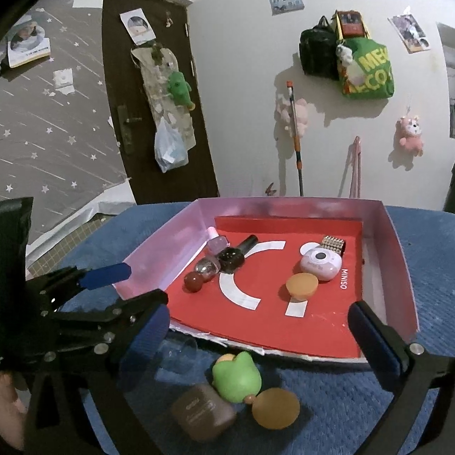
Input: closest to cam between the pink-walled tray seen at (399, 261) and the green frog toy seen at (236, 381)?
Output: It looks like the green frog toy is nearer.
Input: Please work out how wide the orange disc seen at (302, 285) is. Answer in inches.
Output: I'd put it at 1.5 inches.
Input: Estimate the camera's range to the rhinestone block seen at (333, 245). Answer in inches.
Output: Somewhere near 11.0 inches.
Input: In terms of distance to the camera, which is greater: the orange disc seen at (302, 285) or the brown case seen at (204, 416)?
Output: the orange disc
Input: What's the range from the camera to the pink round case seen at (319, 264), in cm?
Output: Looks like 25.5 centimetres.
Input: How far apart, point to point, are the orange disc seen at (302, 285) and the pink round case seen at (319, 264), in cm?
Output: About 3.6 centimetres, straight-line.
